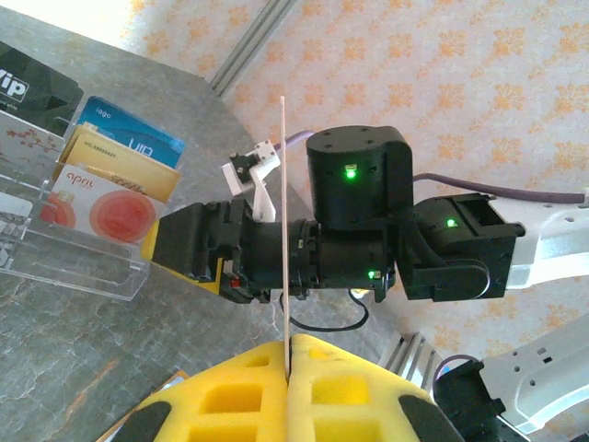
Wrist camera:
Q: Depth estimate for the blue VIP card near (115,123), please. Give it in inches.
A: 12.3
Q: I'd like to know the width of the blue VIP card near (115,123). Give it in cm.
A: 2.6
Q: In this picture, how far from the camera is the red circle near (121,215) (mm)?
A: 317
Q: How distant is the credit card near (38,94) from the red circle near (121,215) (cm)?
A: 11.2
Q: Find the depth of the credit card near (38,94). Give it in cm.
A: 27.6
